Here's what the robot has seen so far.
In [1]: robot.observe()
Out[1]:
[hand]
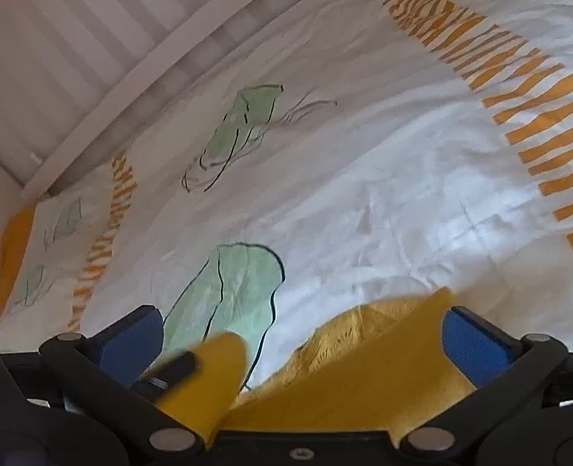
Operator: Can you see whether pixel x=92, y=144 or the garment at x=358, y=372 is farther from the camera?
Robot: pixel x=92, y=144
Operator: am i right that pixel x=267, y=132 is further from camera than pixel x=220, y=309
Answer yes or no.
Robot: yes
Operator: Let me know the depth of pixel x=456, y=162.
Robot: 0.36 metres
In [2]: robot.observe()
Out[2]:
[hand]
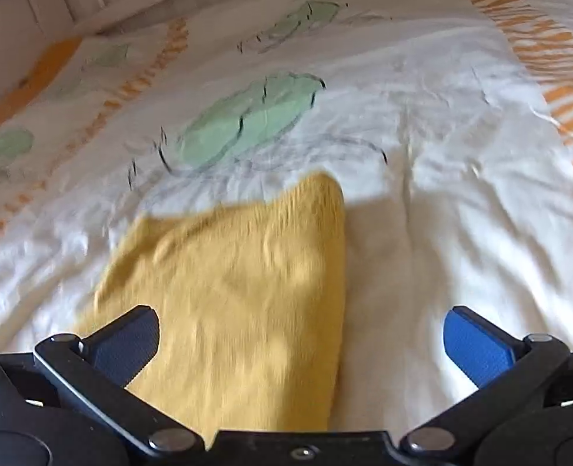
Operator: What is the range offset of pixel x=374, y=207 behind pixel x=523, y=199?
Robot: 0.05 metres
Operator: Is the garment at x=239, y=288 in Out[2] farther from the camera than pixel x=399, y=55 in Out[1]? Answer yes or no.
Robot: no
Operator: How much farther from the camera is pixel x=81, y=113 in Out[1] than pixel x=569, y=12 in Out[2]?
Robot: 0.63 metres
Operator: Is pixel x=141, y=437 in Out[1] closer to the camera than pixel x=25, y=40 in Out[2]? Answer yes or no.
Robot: yes
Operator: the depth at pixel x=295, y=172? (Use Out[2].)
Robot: 0.42 metres
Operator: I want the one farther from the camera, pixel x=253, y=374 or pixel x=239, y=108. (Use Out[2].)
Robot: pixel x=239, y=108
